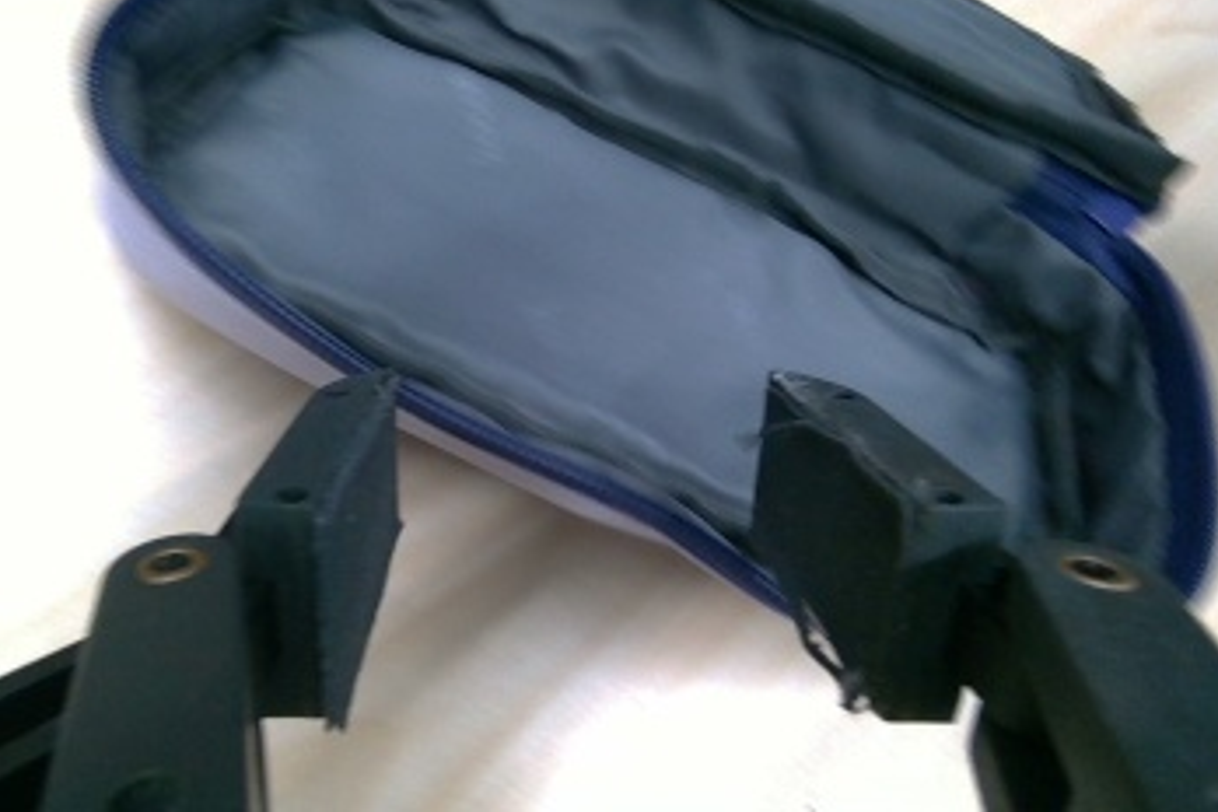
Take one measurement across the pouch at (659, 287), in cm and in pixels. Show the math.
Real size: about 22.9 cm
Opposite edges: (162, 287), (1170, 287)
Apparent size = 1170 - 162 = 1008 px
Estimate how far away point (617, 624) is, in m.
0.155
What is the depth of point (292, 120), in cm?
18.3
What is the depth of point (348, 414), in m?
0.089
